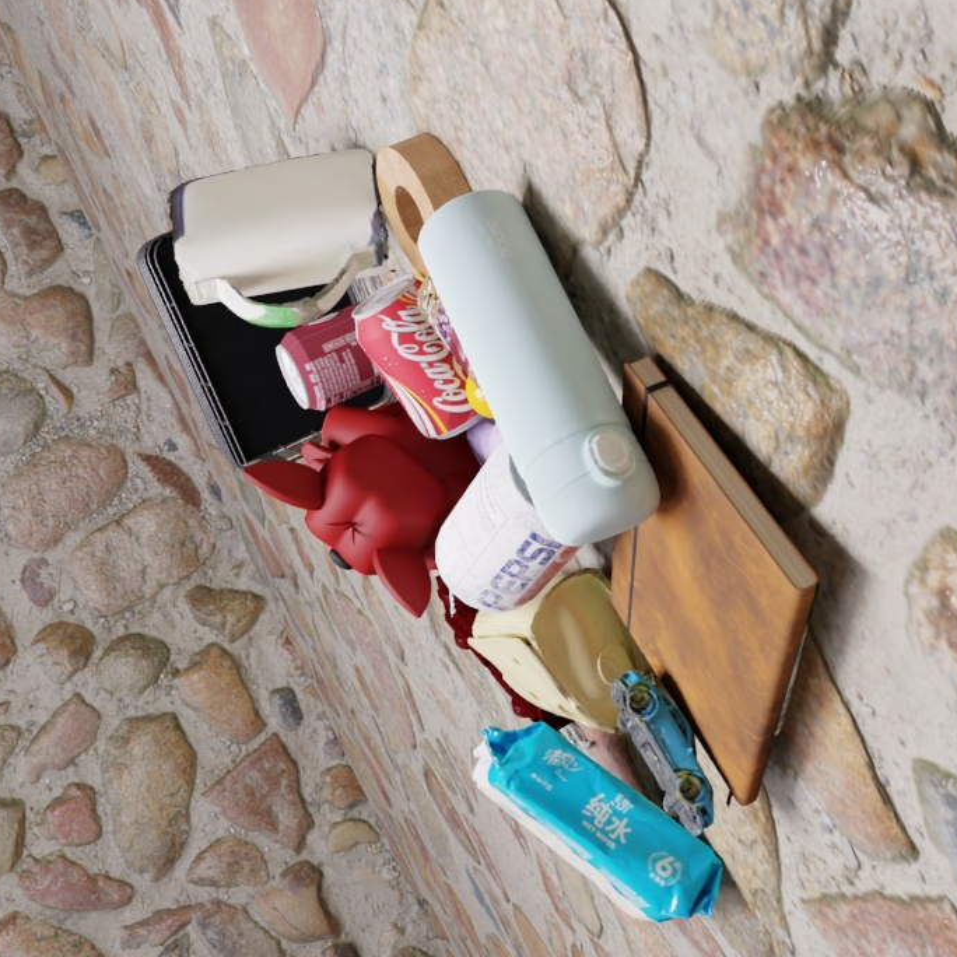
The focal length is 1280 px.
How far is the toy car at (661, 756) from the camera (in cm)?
78.5
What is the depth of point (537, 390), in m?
0.668
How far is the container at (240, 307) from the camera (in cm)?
106.4
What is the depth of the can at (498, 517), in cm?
80.7
